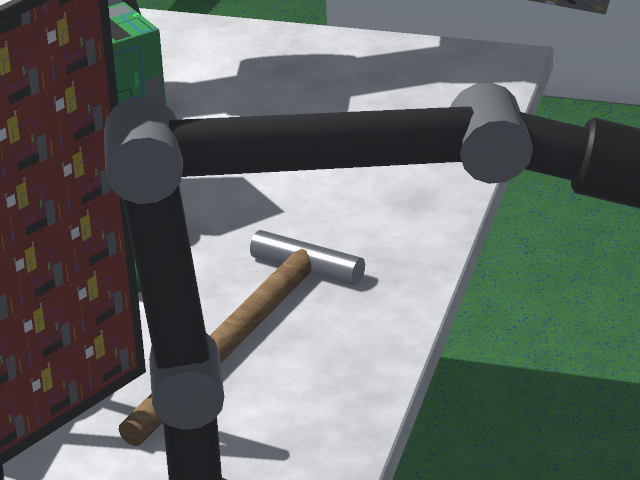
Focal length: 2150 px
[request] Taking 10 feet as the threshold, is the hammer at 260,305 beyond it from the camera? Reply YES or NO.
[reply] NO
[request] the camera and the spot at 97,187 less than 2.9 feet apart? Reply YES or NO.
[reply] NO
[request] What's the camera depth reading for the spot at 107,367, in feet? Round it. Tell me briefly.
[reply] The spot at 107,367 sits about 6 feet away.
[request] Range to the spot at 366,176, in feet? Round it. Tell me briefly.
[reply] Roughly 7 feet from the viewpoint.
[request] In this picture, how far from the camera is the spot at 308,262, in feet? Round it. Tell me briefly.
[reply] I'd say 7 feet.
[request] How far away does the spot at 121,432 sit from the point where this was shot, in feet? Round it. Tell me briefly.
[reply] 6 feet.
